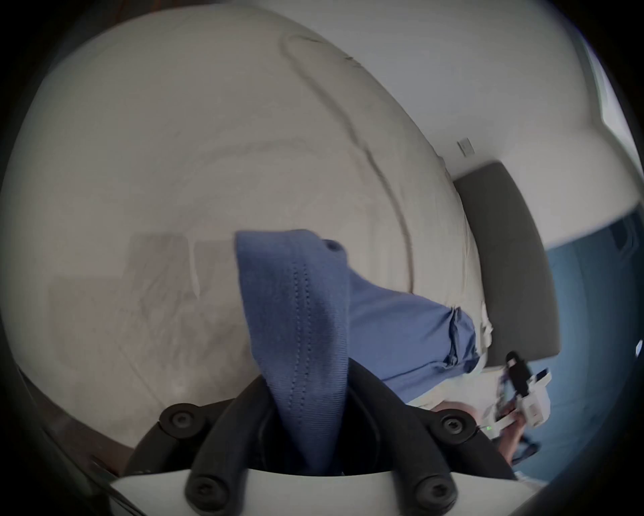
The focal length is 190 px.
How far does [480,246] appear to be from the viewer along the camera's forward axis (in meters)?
1.004

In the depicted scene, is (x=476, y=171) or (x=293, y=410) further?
(x=476, y=171)

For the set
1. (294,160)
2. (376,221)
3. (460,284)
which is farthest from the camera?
(460,284)

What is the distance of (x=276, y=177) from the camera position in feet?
0.630

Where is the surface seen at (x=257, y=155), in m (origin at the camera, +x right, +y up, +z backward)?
(-0.072, 0.113, -0.182)

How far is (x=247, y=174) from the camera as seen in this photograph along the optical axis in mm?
171

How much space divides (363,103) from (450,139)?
1.092 metres

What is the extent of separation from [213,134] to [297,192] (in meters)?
0.116

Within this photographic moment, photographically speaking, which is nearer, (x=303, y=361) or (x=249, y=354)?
(x=303, y=361)

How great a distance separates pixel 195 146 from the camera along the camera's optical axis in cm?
14.0

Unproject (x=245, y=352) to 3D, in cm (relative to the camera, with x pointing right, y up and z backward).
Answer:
(-6.3, -7.6, -13.5)

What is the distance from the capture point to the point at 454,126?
3.015ft

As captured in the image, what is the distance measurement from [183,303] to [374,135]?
495mm

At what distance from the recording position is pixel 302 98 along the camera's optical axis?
0.264 m

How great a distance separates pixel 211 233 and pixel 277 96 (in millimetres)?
256

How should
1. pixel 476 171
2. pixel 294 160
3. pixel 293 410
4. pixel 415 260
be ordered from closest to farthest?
pixel 293 410
pixel 294 160
pixel 415 260
pixel 476 171

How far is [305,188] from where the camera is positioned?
0.699ft

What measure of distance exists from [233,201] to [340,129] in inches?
10.35

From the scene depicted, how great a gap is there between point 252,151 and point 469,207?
157.3 centimetres

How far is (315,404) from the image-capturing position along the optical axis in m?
0.057

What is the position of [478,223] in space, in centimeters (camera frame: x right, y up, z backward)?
(111.8, 25.6, -105.6)

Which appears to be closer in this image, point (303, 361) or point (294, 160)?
point (303, 361)

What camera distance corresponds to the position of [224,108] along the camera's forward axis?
167 mm
